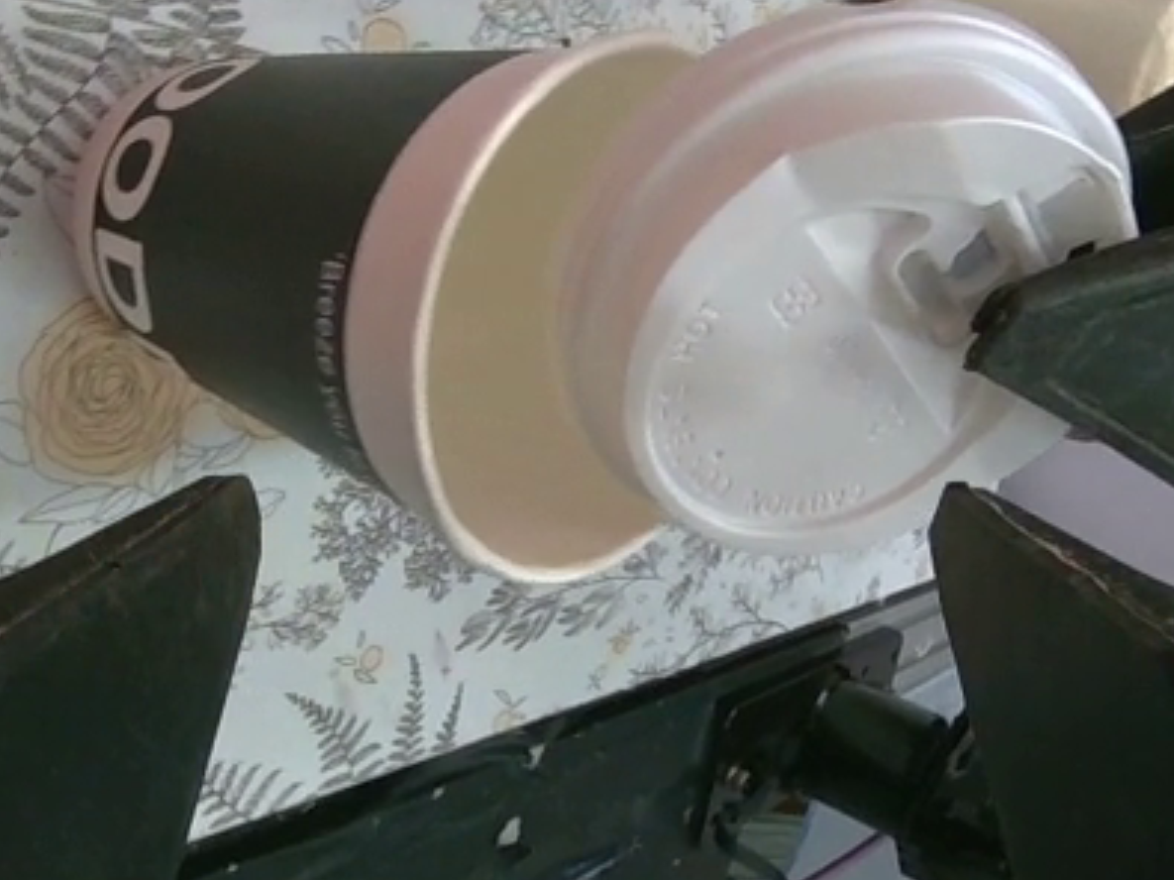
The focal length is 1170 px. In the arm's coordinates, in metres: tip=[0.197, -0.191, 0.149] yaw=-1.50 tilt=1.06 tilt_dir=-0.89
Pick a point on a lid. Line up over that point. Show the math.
Lid: at (803, 218)
Where the gripper would land: (349, 431)
Offset right in the picture ≈ 0.023 m
Offset up in the picture ≈ 0.036 m
Picture right, in the arm's axes = (cos(yaw), sin(yaw)) = (cos(-1.50), sin(-1.50)) = (0.071, -0.997)
Picture up, in the arm's axes = (-sin(yaw), cos(yaw)) = (0.997, 0.071)
Move = offset right × picture right + offset up × picture up = 0.023 × (0.071, -0.997) + 0.036 × (0.997, 0.071) = (0.038, -0.020) m
New position = tip + move = (0.197, -0.191) + (0.038, -0.020) = (0.235, -0.211) m
Length of the move = √(0.038² + (-0.020)²) = 0.043 m
Lined up already (within 0.02 m)? 0.043 ≥ 0.02, so no
